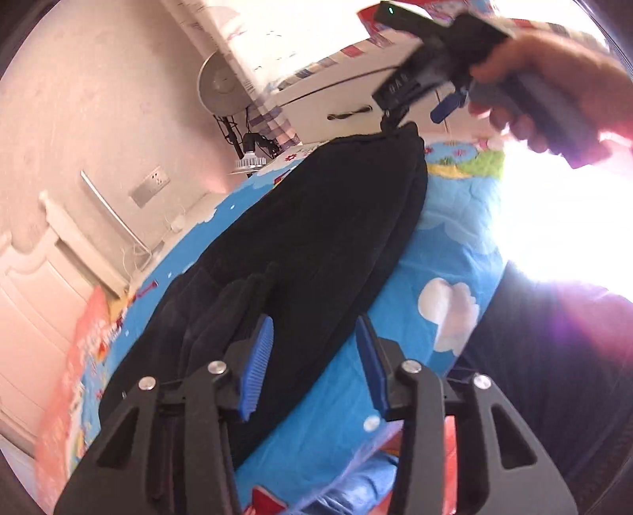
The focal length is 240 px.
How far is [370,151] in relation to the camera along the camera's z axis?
0.306 metres

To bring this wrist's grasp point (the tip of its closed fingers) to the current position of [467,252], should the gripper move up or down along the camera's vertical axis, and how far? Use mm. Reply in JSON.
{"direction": "up", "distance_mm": 43}

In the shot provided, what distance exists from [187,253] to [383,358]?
20.23 inches

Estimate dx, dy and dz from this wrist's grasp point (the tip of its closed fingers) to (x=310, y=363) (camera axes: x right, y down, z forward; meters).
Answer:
(-0.003, 0.043, 0.045)

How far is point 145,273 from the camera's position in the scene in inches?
27.62

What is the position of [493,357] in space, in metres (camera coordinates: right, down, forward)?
(0.130, 0.070, 0.133)

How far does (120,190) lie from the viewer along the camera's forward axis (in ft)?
2.370

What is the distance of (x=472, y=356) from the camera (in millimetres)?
141

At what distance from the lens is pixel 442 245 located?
0.211 meters

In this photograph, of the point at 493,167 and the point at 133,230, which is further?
the point at 133,230

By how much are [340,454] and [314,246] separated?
7.58 inches

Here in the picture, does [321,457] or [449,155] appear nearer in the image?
[321,457]

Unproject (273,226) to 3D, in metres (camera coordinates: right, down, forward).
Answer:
(-0.053, -0.045, 0.310)

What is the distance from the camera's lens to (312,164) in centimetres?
35.8

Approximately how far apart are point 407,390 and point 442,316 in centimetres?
12.3

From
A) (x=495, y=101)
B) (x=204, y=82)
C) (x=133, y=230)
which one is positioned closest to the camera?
(x=495, y=101)

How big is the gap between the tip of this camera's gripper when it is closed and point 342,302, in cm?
6.6

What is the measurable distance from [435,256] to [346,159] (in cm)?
19.1

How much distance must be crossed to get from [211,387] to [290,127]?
0.753 meters

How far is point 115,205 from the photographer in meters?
0.724

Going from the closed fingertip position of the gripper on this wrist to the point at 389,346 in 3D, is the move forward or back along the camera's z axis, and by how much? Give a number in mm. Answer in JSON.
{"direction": "back", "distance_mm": 40}

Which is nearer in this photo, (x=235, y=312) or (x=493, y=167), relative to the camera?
(x=235, y=312)

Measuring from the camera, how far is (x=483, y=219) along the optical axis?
20.7 cm

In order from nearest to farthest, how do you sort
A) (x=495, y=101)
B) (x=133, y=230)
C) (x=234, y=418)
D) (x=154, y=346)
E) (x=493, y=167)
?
(x=234, y=418) → (x=495, y=101) → (x=154, y=346) → (x=493, y=167) → (x=133, y=230)

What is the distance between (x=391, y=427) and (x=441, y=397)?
0.335ft

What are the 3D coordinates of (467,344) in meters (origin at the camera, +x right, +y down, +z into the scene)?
(0.113, 0.061, 0.149)

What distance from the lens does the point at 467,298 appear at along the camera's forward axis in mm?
168
